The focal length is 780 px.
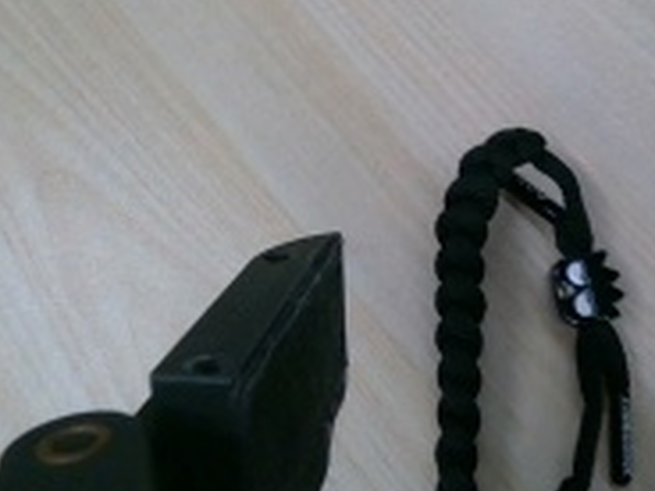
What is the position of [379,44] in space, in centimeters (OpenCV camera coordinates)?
(1.2, -4.7, 18.0)

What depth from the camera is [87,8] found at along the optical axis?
0.656 ft

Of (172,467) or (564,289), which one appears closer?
(172,467)

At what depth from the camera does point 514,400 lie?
0.155 m

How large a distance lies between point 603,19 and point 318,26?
66mm

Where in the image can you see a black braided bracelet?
(507,393)

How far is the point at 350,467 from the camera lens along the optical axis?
0.161 m

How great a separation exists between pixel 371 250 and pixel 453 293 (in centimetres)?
2.6

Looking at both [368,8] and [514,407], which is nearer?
[514,407]

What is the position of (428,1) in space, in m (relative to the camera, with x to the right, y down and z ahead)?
(0.024, -0.057, 0.179)

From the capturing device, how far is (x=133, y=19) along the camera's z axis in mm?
196

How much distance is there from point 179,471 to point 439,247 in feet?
0.294

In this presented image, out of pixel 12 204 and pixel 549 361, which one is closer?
pixel 549 361

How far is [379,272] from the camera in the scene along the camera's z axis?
0.168 metres

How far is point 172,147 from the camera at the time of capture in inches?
7.34

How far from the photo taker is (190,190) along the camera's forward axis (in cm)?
18.3

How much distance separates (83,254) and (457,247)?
86mm

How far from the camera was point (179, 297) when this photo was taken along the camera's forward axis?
0.585 feet
